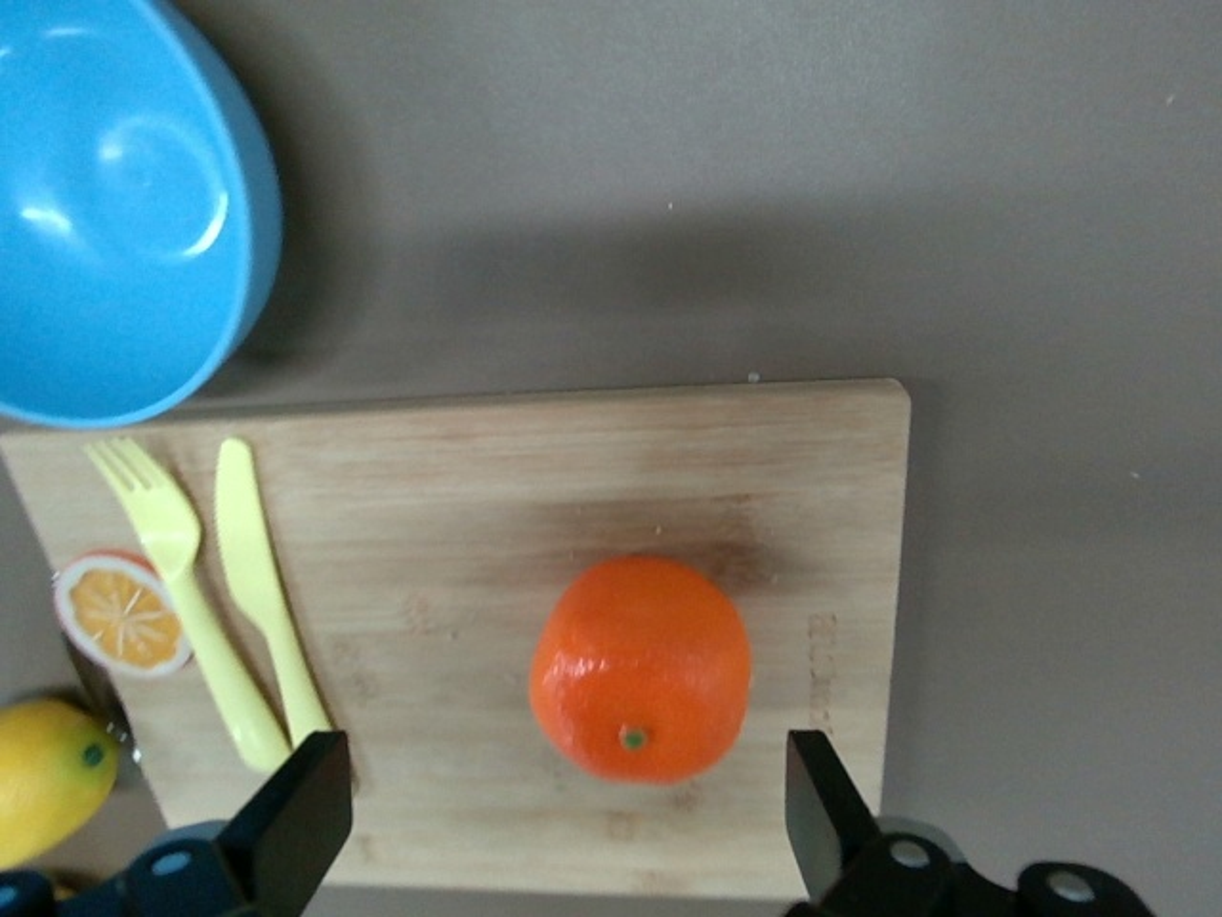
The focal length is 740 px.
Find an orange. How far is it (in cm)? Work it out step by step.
Location: (642, 658)
Edge pixels: (632, 781), (648, 556)
Size in pixels = √((648 − 632)² + (781 − 556)²) = 226 px
True size ≈ 7.1 cm
Distance from the camera = focal length × true size ÷ size in pixels = 740 × 7.1 ÷ 226 = 23.2 cm
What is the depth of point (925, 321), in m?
0.240
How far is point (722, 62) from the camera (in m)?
0.217
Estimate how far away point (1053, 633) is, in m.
0.281
